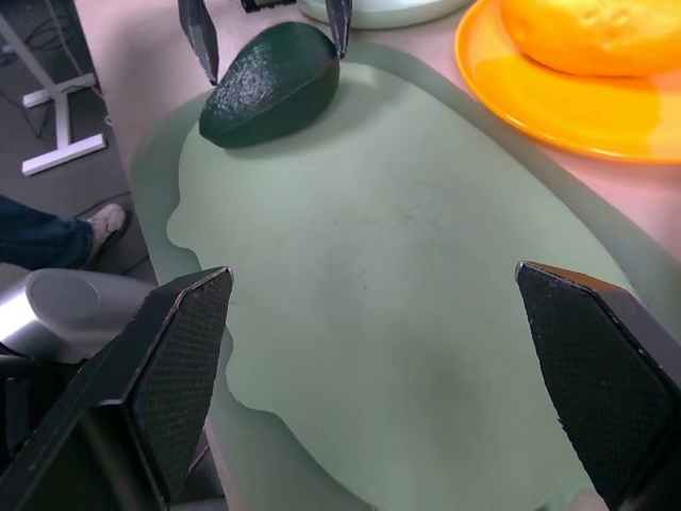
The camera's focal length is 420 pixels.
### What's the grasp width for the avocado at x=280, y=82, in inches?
about 2.1 in

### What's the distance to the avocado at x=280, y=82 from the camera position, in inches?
about 9.1 in

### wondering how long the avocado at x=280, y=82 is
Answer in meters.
about 0.089 m

